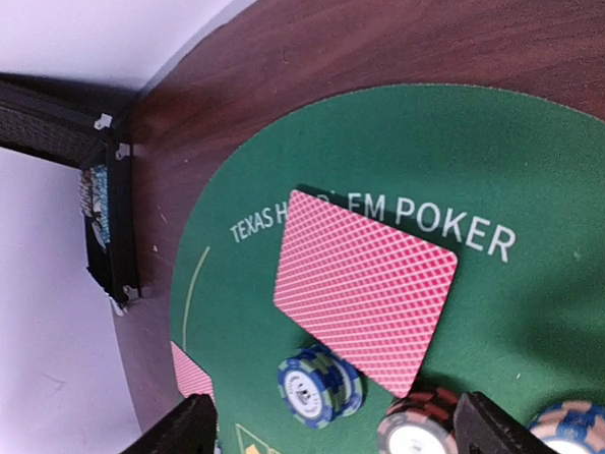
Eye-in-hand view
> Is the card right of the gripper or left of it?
Right, I think.
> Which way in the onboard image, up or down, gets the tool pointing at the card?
Up, as the camera sees it.
